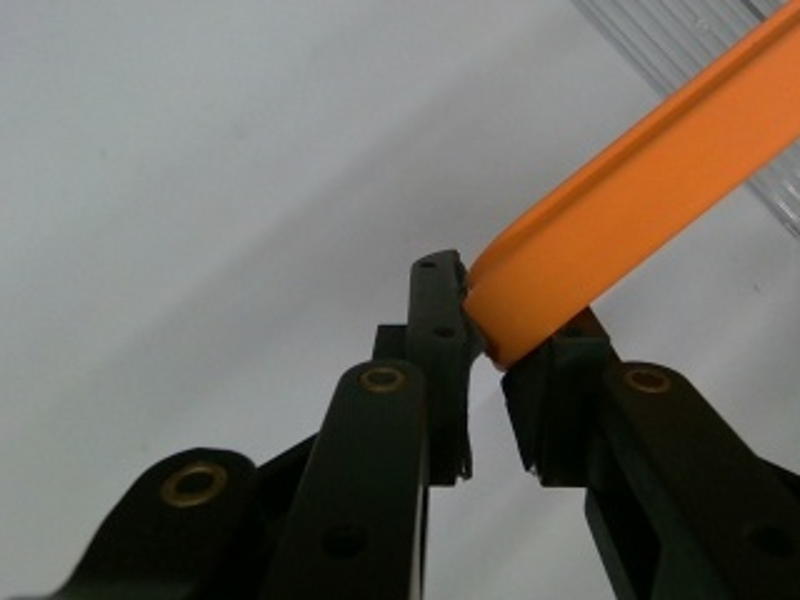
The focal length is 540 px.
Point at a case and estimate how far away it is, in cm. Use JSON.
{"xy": [691, 138], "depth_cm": 8.2}
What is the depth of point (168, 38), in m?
0.264
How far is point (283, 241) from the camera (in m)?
0.261
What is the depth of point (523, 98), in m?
0.284
